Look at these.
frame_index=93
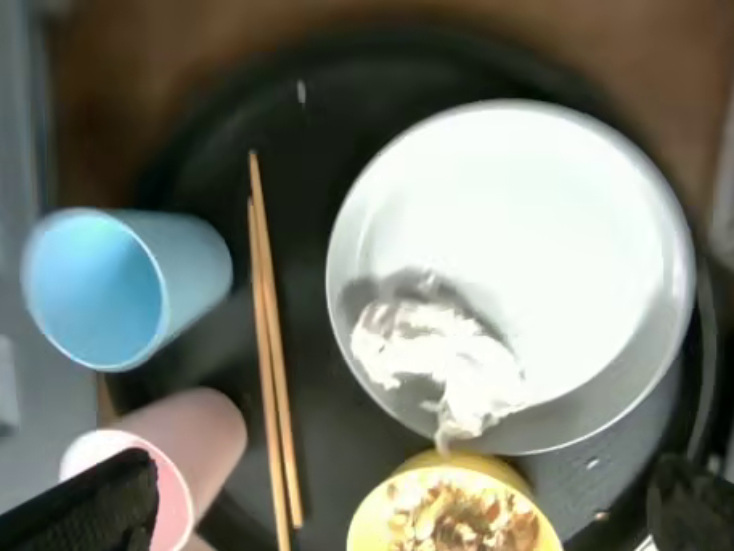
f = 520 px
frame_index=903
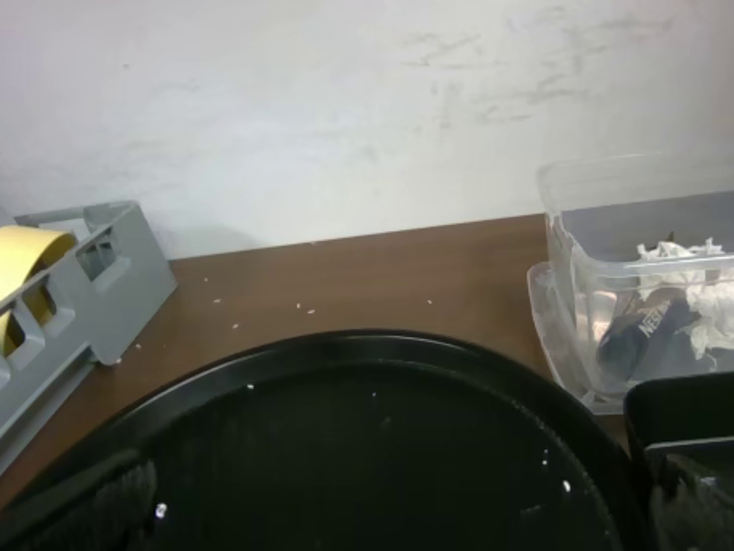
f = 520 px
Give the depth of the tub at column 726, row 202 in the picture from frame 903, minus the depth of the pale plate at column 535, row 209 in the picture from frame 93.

14.2 centimeters

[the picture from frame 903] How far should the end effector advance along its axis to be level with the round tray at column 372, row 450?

About 18.0 centimeters

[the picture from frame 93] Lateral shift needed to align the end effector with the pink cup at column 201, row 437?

Left by 11.8 centimeters

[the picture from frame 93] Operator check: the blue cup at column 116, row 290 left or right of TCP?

Left

